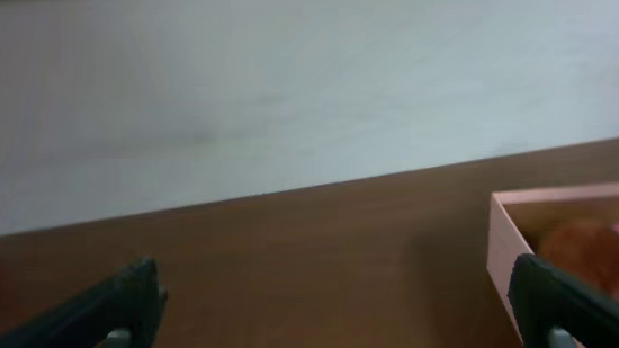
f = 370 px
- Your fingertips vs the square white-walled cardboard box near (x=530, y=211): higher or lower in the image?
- lower
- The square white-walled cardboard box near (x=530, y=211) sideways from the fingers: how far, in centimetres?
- right by 20.6 centimetres
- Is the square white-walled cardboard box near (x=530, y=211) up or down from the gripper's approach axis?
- down
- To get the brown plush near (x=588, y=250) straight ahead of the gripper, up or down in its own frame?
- down
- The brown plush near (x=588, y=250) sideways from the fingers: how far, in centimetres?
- right by 22.4 centimetres
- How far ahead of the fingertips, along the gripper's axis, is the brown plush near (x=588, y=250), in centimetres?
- 18.2 centimetres
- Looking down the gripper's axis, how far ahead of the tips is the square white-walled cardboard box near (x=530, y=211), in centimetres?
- 25.2 centimetres
